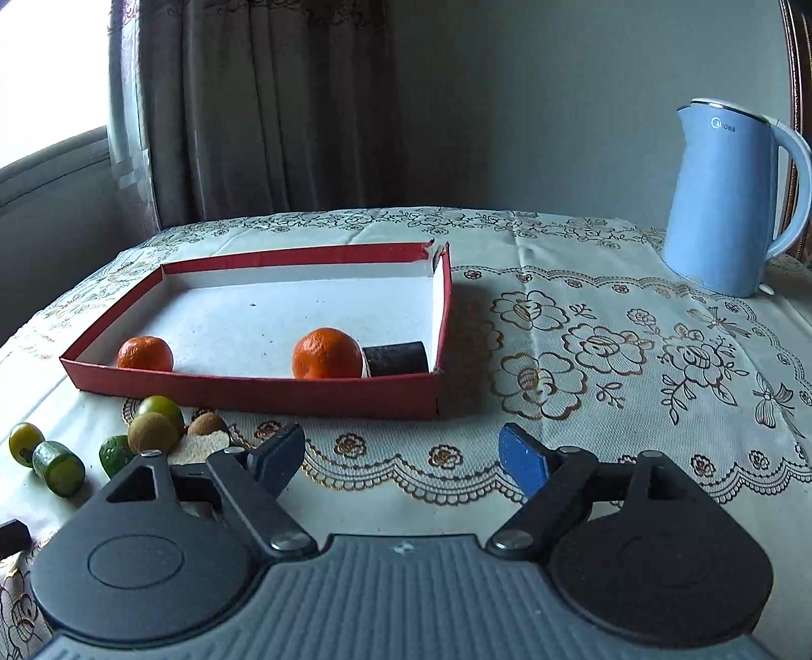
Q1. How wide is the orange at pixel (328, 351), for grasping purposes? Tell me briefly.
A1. The orange at pixel (328, 351): about 1.6 inches.

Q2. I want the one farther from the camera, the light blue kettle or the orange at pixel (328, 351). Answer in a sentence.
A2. I think the light blue kettle.

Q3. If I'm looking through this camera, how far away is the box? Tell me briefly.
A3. 12.6 inches from the camera.

